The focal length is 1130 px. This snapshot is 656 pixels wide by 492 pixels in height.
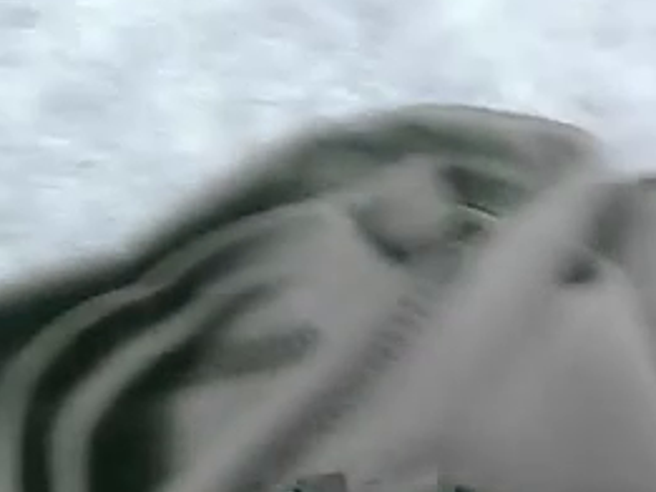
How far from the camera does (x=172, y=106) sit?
0.687 ft

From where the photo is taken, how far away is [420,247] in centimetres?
20.5

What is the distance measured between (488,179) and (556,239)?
0.02 metres

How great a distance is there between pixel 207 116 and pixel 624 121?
8.0 cm

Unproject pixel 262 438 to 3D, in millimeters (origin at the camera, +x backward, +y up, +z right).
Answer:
(-196, -33, -11)

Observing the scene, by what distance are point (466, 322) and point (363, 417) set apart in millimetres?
25

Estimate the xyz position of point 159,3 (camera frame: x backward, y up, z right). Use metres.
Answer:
(-0.210, 0.043, -0.030)

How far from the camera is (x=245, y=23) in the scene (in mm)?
211

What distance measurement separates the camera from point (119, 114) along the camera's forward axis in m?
0.21

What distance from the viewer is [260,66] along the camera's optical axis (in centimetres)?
21.1

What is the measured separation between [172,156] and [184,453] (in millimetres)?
53

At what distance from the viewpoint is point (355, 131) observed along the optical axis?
0.684ft

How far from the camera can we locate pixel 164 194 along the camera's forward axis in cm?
20.8

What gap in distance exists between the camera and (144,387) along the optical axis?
197 mm

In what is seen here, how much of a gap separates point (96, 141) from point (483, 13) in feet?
0.25

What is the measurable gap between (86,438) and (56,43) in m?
0.07

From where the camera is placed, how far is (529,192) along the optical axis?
0.20 meters

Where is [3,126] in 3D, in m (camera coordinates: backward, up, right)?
(-0.206, 0.021, -0.056)
